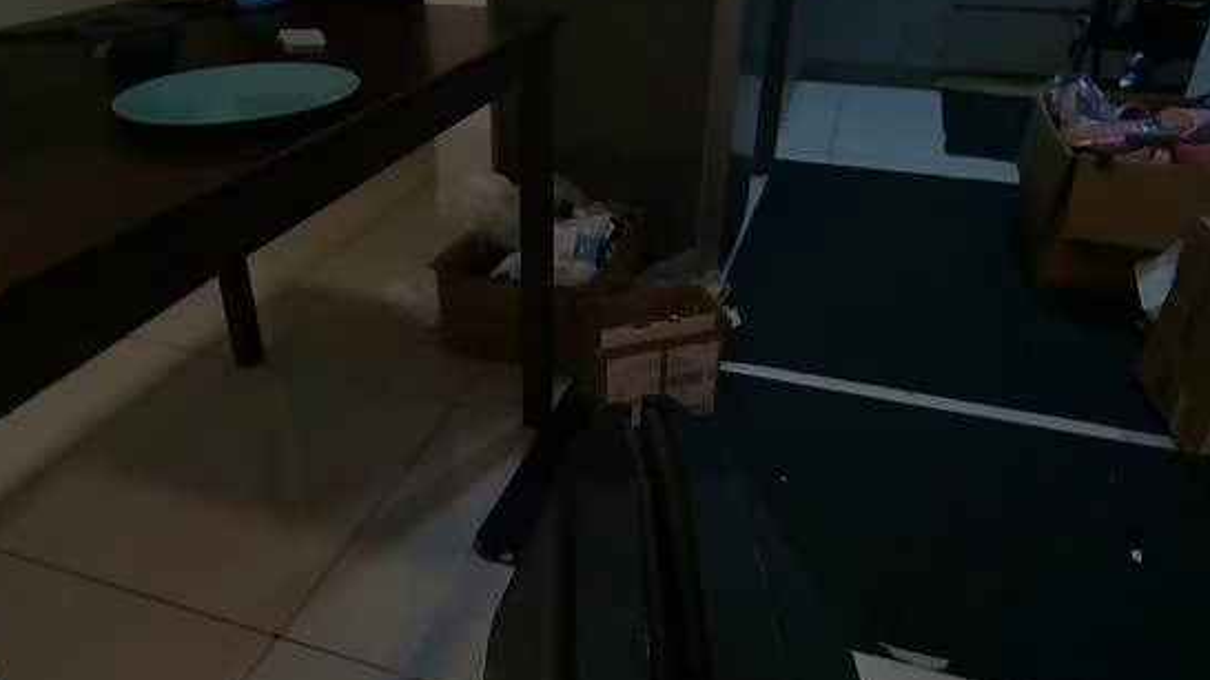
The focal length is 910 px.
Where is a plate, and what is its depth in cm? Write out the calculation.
Pixel: (218, 96)
Edges: (113, 109), (357, 79)
Size in pixels = sqrt((357 - 113)**2 + (109 - 79)**2) = 246 px
Real size ~ 20.8 cm
Distance from the camera = focal length * real size / size in pixels = 910 * 20.8 / 246 = 76.9 cm
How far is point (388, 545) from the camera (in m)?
1.26
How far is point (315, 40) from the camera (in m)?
1.00
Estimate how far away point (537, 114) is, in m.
1.24
